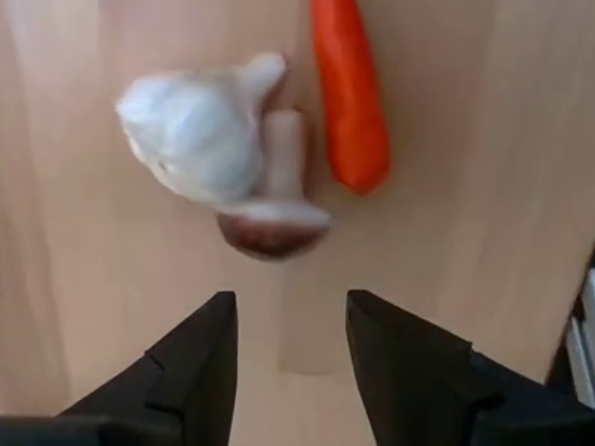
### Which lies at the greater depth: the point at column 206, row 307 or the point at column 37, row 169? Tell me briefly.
The point at column 37, row 169 is farther.

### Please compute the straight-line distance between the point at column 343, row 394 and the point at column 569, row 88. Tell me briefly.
It comes to 4.3 inches.

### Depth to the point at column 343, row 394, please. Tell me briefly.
It's roughly 6.3 inches from the lens.

